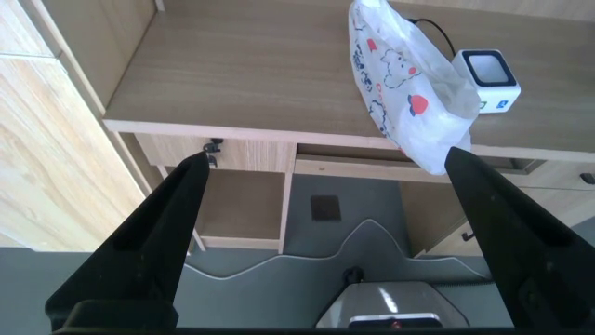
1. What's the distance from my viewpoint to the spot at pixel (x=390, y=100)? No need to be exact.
0.45 m
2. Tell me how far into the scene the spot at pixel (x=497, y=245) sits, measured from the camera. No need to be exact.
0.10 m
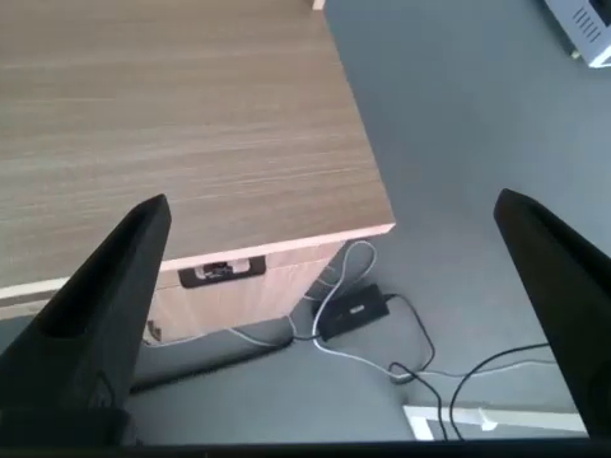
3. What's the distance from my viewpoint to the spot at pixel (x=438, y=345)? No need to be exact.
1.25 m
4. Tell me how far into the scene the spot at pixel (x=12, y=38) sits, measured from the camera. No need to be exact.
0.49 m
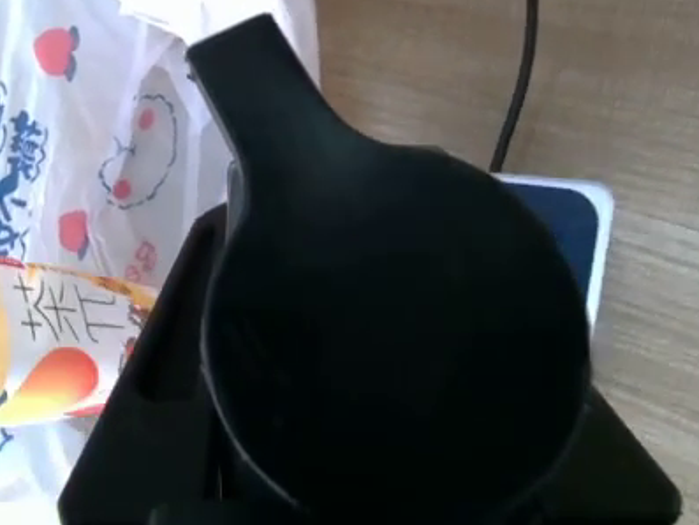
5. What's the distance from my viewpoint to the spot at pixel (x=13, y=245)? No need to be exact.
0.31 m
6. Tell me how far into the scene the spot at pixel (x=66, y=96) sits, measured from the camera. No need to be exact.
0.32 m
